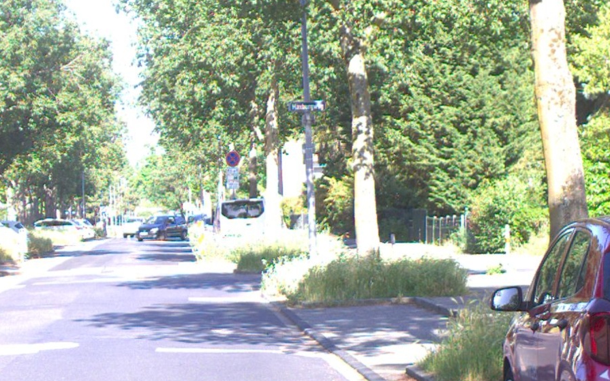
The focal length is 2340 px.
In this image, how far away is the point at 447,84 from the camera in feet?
251

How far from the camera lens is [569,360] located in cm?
1267

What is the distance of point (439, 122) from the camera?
76051mm

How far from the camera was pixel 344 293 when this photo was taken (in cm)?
3687

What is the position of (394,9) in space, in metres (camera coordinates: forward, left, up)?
(36.31, -1.39, 2.77)

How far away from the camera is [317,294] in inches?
1497

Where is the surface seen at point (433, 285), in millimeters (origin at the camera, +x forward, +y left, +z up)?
(36294, -1995, -1472)

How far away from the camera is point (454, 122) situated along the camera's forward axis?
76.6m

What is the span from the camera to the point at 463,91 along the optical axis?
7614cm

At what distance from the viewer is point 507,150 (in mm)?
75525

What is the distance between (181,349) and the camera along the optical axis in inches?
1031

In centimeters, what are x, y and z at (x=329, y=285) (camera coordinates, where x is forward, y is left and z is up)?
(3754, -39, -151)
